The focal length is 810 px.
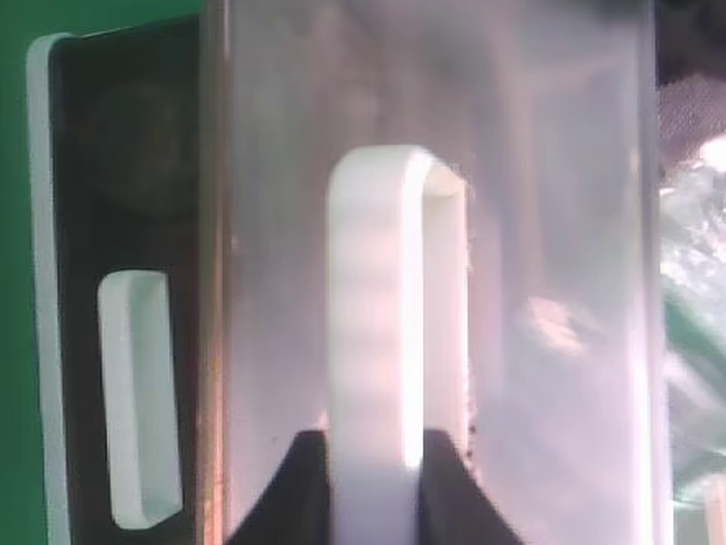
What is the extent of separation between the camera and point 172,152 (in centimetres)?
35.1

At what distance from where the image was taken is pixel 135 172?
0.355m

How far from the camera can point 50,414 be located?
1.169ft

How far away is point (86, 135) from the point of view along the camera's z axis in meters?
0.365

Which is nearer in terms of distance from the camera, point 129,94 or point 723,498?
point 723,498

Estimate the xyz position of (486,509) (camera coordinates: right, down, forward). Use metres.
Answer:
(0.014, 0.027, 0.093)

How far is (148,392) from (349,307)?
24.6 cm

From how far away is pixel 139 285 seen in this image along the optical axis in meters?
0.329

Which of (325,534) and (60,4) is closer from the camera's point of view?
(325,534)

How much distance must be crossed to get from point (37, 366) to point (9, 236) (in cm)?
5.8

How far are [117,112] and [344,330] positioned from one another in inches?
11.43

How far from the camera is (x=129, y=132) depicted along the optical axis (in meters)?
0.358

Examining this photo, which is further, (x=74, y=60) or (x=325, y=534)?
(x=74, y=60)

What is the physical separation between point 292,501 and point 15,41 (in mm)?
339

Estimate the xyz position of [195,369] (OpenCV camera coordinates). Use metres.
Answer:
(-0.070, 0.041, 0.342)

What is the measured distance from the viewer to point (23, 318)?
35.4cm

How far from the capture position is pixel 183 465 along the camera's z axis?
0.342 metres

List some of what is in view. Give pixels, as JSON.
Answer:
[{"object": "top drawer", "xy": [534, 211]}]
